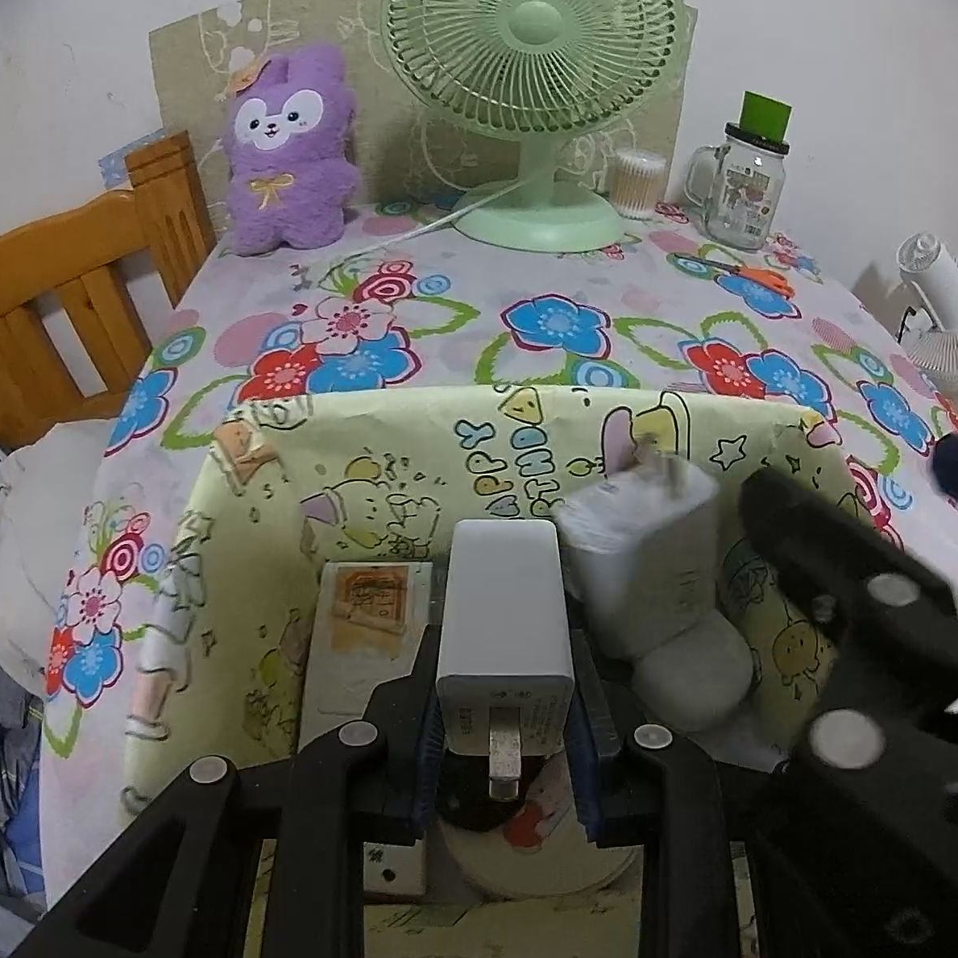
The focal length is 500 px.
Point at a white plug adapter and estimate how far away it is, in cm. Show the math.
Location: (502, 627)
Edges: (438, 658), (572, 661)
Apparent span = sqrt((572 - 438)^2 + (661 - 658)^2) = 134 px
Actual span ≈ 2.6 cm
Depth = focal length * actual span / apparent span = 500 * 2.6 / 134 = 9.7 cm
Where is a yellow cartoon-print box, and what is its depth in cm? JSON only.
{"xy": [494, 425], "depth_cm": 14.3}
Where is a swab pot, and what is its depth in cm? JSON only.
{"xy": [635, 184], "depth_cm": 44.0}
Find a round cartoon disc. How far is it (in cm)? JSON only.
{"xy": [534, 844], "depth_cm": 13.4}
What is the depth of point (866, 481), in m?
0.258
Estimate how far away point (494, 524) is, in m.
0.119
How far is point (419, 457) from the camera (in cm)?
15.0
